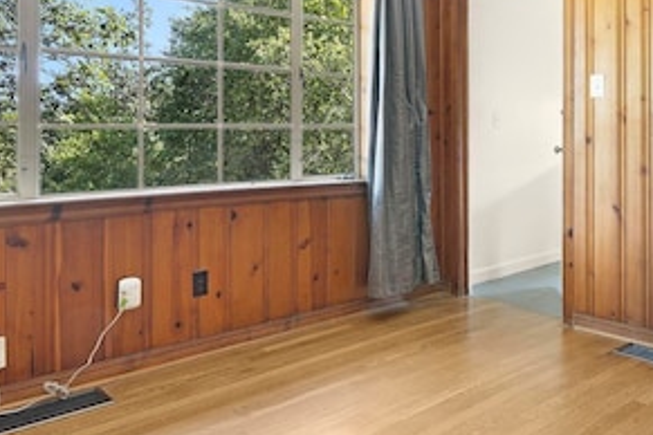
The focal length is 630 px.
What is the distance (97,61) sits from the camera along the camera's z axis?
2824 mm

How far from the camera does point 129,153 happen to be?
296 centimetres

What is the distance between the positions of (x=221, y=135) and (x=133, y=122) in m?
0.45

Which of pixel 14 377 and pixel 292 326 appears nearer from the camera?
pixel 14 377

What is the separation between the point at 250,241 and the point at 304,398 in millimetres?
943

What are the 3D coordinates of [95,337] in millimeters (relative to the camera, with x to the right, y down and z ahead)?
(-981, 503, 2866)

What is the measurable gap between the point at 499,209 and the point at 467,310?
3.47 ft

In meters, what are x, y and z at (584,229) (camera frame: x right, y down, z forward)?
(1.44, 0.06, 3.42)

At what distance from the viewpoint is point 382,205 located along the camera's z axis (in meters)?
3.64

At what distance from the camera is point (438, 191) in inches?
164

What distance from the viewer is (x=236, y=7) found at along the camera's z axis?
10.6ft

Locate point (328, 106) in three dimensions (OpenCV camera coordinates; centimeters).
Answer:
(2, -67, 370)

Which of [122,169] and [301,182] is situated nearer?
[122,169]

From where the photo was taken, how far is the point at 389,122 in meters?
3.65

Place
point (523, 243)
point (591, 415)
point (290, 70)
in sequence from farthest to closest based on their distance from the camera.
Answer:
point (523, 243) → point (290, 70) → point (591, 415)

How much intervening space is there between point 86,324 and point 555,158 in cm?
384

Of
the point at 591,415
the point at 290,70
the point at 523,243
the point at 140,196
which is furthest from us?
the point at 523,243

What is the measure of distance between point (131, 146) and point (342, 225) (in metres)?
1.28

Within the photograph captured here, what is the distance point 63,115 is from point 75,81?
6.0 inches

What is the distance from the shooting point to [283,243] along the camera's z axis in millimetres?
3443

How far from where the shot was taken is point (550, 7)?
480 cm

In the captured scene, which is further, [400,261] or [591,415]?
[400,261]

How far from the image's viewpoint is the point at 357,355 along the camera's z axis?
3.13 m
